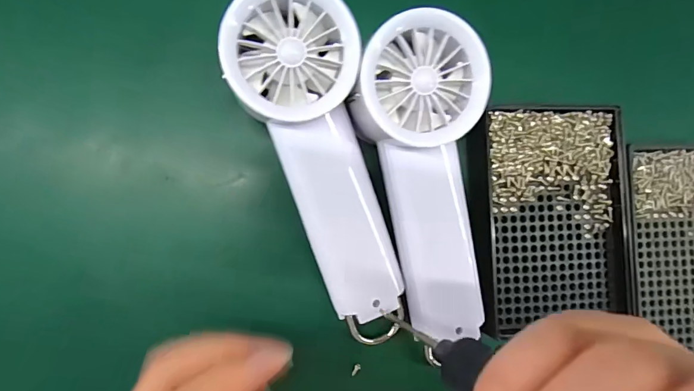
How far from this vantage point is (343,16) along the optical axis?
0.184 m

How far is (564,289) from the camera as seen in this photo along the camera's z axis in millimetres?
258

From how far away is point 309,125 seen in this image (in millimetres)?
205

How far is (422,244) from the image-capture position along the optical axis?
0.223m

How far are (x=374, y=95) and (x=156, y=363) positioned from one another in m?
0.149

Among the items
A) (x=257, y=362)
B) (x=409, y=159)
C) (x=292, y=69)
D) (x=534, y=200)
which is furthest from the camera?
(x=534, y=200)

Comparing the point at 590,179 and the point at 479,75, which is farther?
the point at 590,179

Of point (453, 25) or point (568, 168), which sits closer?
point (453, 25)

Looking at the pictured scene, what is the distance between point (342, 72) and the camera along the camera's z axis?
18.9 cm

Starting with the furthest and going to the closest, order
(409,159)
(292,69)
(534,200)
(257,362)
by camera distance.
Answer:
(534,200), (409,159), (292,69), (257,362)

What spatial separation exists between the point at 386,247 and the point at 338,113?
0.253ft

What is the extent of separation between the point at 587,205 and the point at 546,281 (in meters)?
0.055

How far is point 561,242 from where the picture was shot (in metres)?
0.258

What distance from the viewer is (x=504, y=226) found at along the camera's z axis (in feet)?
0.826

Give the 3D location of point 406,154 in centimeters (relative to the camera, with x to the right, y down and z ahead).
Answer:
(3.0, -2.2, 21.3)

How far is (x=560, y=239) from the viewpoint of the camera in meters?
0.258

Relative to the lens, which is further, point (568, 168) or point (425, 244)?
point (568, 168)

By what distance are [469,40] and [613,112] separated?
0.415 feet

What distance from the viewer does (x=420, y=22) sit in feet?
0.623

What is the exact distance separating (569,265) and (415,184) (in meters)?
0.119

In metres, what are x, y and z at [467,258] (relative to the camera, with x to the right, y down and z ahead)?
(0.066, 0.035, 0.228)

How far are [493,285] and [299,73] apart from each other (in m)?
0.161

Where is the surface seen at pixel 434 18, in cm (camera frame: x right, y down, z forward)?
(4.1, -8.4, 19.0)
